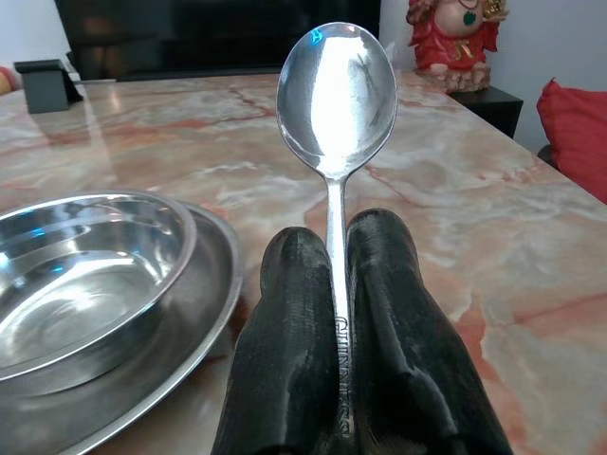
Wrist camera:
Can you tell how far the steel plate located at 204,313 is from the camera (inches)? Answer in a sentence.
From where the picture was taken, the steel plate located at 204,313 is about 7.5 in away.
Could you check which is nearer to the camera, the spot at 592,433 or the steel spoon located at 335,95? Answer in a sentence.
Of the two, the spot at 592,433 and the steel spoon located at 335,95, the one nearest the camera is the steel spoon located at 335,95.
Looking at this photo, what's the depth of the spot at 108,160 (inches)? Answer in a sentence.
The spot at 108,160 lies at roughly 17.3 in from the camera.
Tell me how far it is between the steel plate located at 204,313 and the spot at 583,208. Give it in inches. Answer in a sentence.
The estimated distance from the spot at 583,208 to the steel plate located at 204,313 is 12.4 in.
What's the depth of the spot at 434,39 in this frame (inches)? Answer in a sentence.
The spot at 434,39 appears at a camera distance of 49.3 in.
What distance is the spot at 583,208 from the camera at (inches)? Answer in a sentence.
From the lens, the spot at 583,208 is about 12.5 in away.
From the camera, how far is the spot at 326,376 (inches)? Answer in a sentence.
The spot at 326,376 sits 2.4 in from the camera.
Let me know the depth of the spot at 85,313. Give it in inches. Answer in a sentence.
From the viewpoint of this photo, the spot at 85,313 is 8.5 in away.
